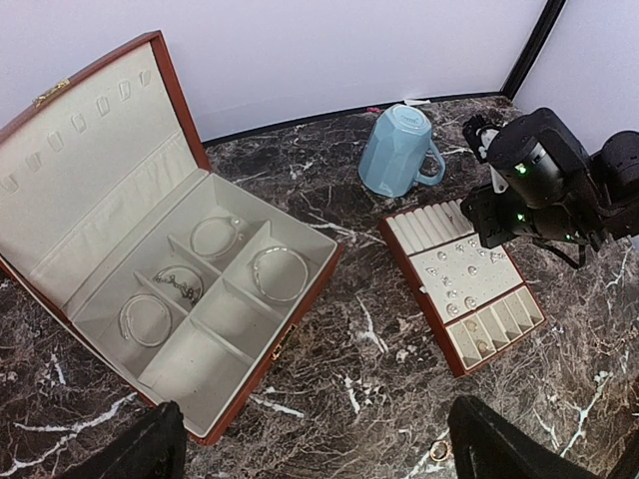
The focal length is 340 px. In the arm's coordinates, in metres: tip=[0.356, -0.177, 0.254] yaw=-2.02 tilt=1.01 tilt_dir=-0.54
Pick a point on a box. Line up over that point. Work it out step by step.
Box: at (185, 279)
Spot straight below the gripper: (282, 436)
Offset right in the picture ≈ -0.114 m
Offset up in the picture ≈ 0.160 m
Picture right, in the arm's axes = (cos(yaw), sin(yaw)) = (cos(-2.02), sin(-2.02)) = (-0.434, -0.901)
Picture up, in the arm's axes = (-sin(yaw), cos(yaw)) = (0.901, -0.434)
Move = offset right × picture right + offset up × picture up = -0.114 × (-0.434, -0.901) + 0.160 × (0.901, -0.434) = (0.194, 0.033) m
Target = tip + move = (0.356, -0.177) + (0.194, 0.033) = (0.550, -0.144) m
Distance to move = √(0.194² + 0.033²) = 0.197 m
Lined up already (within 0.02 m)? 0.197 ≥ 0.02, so no
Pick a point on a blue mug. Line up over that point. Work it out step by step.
Blue mug: at (400, 142)
Spot straight below the gripper: (282, 436)
Offset right in the picture ≈ 0.125 m
Offset up in the picture ≈ 0.310 m
Picture right, in the arm's axes = (cos(yaw), sin(yaw)) = (cos(-2.02), sin(-2.02)) = (-0.434, -0.901)
Picture up, in the arm's axes = (-sin(yaw), cos(yaw)) = (0.901, -0.434)
Move = offset right × picture right + offset up × picture up = 0.125 × (-0.434, -0.901) + 0.310 × (0.901, -0.434) = (0.225, -0.247) m
Target = tip + move = (0.356, -0.177) + (0.225, -0.247) = (0.581, -0.424) m
Distance to move = √(0.225² + (-0.247)²) = 0.334 m
Lined up already (within 0.02 m)? 0.334 ≥ 0.02, so no
